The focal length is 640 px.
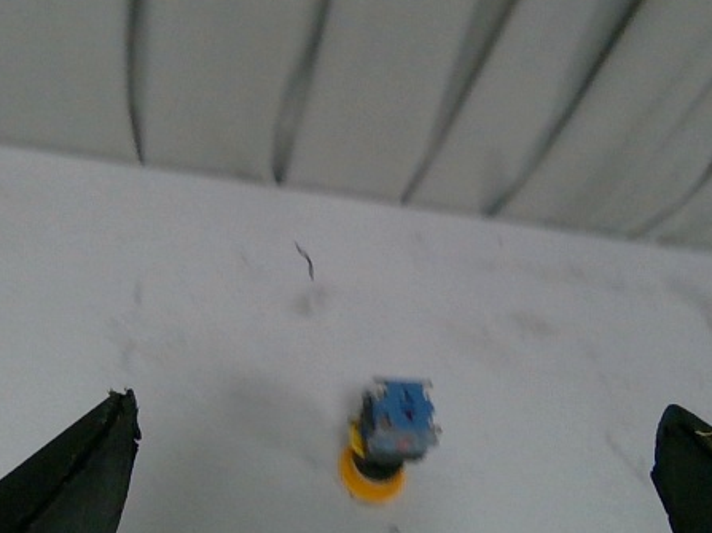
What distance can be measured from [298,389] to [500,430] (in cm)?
13.6

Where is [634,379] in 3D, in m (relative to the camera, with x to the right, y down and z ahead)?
(0.211, 0.086, 0.486)

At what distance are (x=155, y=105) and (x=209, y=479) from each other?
0.897ft

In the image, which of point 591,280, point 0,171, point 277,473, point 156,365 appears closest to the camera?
point 277,473

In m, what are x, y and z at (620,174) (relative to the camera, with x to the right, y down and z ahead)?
(0.215, -0.075, 0.523)

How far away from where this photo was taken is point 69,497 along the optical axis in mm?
77

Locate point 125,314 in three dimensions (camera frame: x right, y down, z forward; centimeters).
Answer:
(-15.1, 3.1, 40.9)

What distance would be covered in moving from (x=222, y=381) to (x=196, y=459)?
0.055m

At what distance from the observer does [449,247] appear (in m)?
0.543

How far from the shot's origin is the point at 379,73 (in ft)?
1.448

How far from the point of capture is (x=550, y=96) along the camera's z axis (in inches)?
18.54

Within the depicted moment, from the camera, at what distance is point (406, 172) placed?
20.67 inches

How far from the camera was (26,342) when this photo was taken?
37.6 centimetres

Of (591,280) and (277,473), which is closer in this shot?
(277,473)

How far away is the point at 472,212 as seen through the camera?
1.885ft

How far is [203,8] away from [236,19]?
2.2 centimetres

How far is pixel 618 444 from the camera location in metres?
0.437

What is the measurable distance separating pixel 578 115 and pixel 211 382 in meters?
0.327

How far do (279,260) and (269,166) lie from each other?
89mm

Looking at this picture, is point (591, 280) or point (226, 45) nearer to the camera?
point (226, 45)

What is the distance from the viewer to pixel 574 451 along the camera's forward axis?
423 mm

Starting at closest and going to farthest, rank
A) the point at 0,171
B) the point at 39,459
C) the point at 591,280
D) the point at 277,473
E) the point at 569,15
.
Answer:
the point at 39,459, the point at 277,473, the point at 569,15, the point at 0,171, the point at 591,280

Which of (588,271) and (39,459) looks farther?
(588,271)
